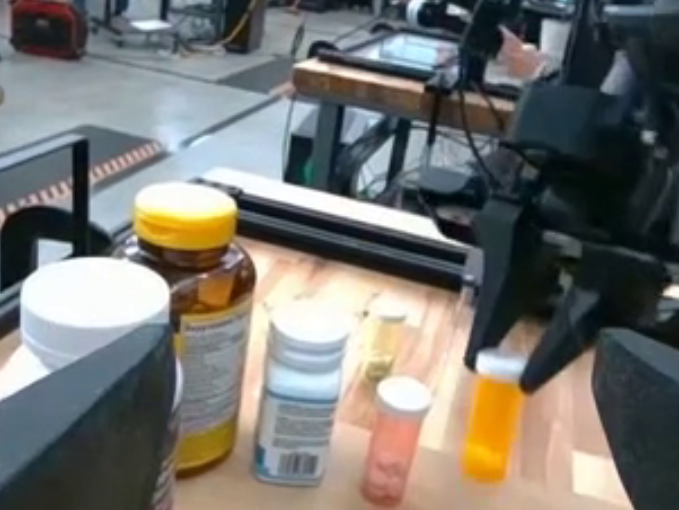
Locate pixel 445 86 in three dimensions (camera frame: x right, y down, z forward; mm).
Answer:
(253, -402, 1739)

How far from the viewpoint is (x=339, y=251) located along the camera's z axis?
0.751 metres

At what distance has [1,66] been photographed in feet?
15.375

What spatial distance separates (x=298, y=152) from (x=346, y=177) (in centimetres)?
16.2

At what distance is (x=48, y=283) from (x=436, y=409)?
341 mm

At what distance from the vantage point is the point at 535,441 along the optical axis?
51.8cm

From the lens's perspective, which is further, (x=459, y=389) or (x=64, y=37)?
(x=64, y=37)

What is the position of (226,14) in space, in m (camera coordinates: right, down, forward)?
(-0.884, -1.886, 5.671)

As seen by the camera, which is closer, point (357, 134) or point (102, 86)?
point (357, 134)

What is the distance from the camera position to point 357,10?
17.230ft

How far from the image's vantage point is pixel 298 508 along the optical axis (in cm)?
36.6

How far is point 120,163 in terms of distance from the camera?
11.148 feet

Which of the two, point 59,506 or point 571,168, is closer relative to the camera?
point 59,506

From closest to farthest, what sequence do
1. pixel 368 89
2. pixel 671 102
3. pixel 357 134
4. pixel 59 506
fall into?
pixel 59 506 → pixel 671 102 → pixel 368 89 → pixel 357 134

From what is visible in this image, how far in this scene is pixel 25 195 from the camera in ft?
9.792

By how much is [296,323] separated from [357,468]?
99 millimetres

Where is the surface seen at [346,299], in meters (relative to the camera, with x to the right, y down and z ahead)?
(0.006, 0.040, 0.677)

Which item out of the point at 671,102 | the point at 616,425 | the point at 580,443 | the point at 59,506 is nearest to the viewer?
the point at 59,506

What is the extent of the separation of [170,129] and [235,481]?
378.5 cm

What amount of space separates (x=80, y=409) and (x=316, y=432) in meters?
0.296

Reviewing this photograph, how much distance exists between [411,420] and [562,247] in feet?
0.399

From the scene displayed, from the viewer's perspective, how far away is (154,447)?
0.316 ft

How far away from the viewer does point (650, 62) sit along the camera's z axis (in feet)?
1.074
